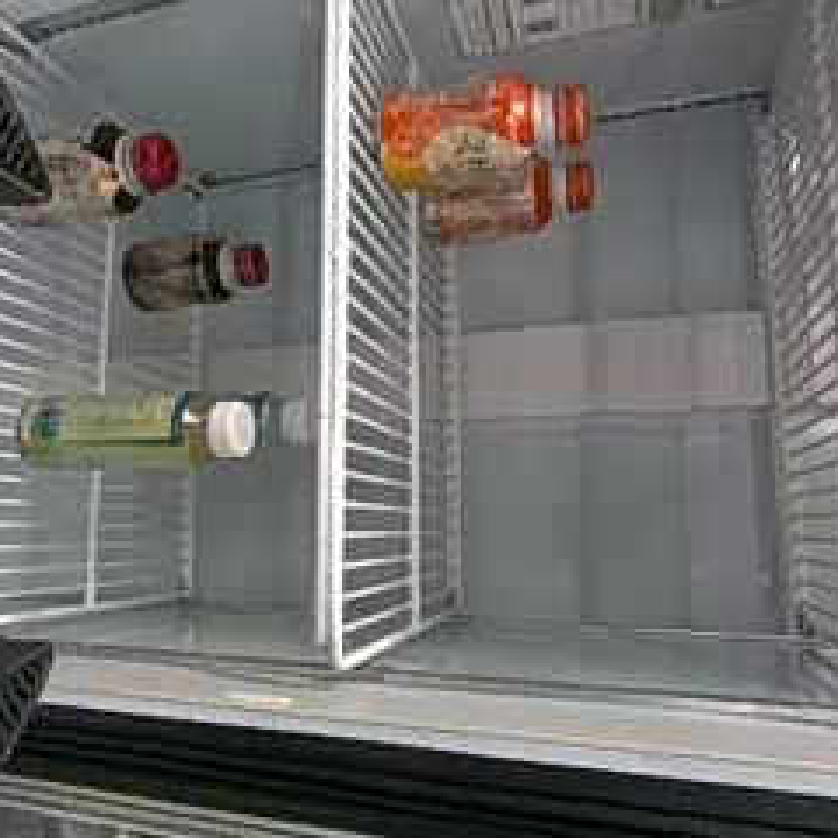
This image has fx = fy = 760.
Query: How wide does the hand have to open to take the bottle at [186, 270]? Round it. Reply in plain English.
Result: Side to side, the width of the bottle at [186, 270] is about 0.06 m.
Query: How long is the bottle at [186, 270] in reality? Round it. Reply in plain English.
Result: The longest visible dimension of the bottle at [186, 270] is 0.13 m.
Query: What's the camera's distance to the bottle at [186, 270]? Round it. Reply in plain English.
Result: From the look of it, the bottle at [186, 270] is 0.67 m from the camera.
